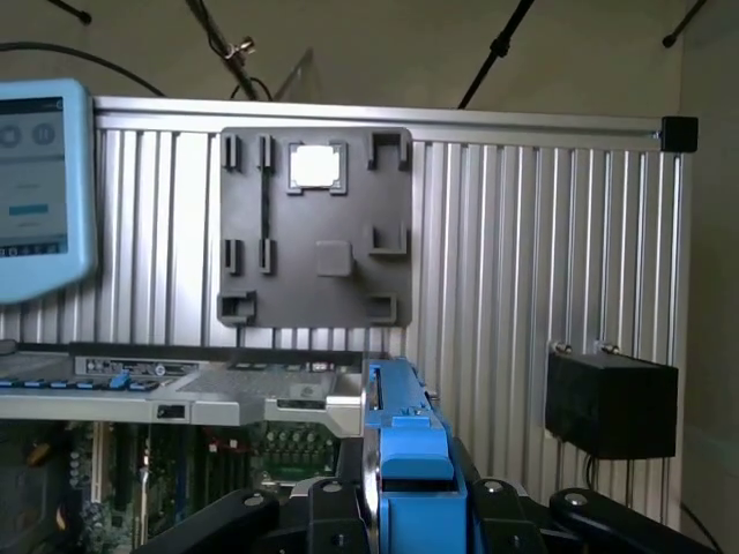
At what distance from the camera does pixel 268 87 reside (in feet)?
4.388

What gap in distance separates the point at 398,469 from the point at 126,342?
476 millimetres

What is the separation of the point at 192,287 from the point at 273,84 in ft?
3.388

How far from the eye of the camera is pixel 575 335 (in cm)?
50.1

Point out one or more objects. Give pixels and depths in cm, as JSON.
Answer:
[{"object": "case", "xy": [173, 399], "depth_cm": 33.0}, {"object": "black box", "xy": [609, 404], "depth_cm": 40.3}]

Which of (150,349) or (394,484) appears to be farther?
(150,349)

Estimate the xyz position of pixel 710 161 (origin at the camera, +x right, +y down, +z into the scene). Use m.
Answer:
(0.928, -0.330, 1.219)

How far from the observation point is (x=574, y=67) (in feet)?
4.437

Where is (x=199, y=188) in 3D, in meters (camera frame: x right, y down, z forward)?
(-0.186, -0.103, 0.498)

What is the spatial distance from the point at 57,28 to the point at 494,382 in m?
1.599

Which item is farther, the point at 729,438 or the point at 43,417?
the point at 729,438

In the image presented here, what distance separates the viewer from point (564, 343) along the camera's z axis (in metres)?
0.493

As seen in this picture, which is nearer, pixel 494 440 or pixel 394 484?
pixel 394 484

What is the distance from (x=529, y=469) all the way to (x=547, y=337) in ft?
0.486

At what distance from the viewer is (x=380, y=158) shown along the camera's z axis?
493 mm

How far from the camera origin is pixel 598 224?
1.650ft

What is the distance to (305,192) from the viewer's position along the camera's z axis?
49.2 centimetres

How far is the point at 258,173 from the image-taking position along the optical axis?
490mm
